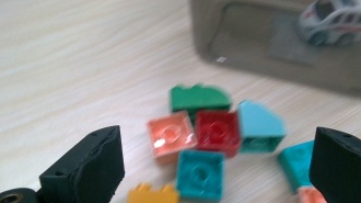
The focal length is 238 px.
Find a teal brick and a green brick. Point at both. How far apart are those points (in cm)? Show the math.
Teal brick: pixel (200, 174), depth ≈ 16.9 cm
Green brick: pixel (199, 99), depth ≈ 18.6 cm
Difference across the image ≈ 5.6 cm
Depth difference = 18.6 - 16.9 = 1.7 cm
Straight-line distance = √(difference across the image² + depth difference²) = √(5.6² + 1.7²) = 5.9 cm
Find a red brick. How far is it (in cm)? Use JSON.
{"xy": [218, 132], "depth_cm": 18.6}
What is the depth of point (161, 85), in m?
0.232
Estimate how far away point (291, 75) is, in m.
0.235
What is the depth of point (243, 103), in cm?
18.4
